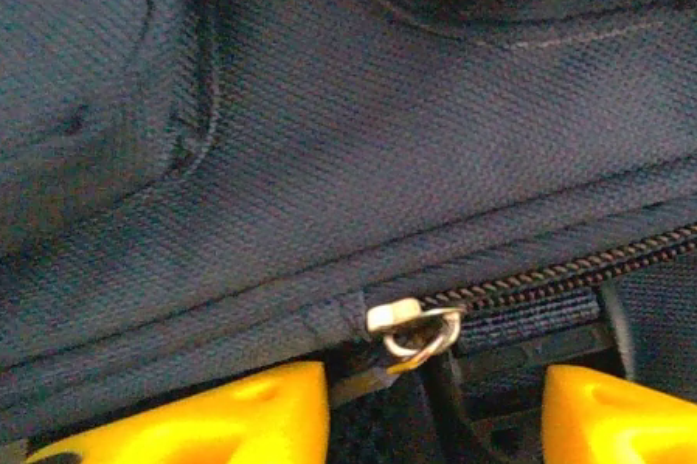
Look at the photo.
In the picture, is moving to the zipper track at pixel [589, 270] from the centre a move towards or away from the left edge?

away from

Leave the rightmost of the two items and take the other. Which one gets taken, the zipper track at pixel [589, 270] or the partly zipper at pixel [416, 328]?

the partly zipper

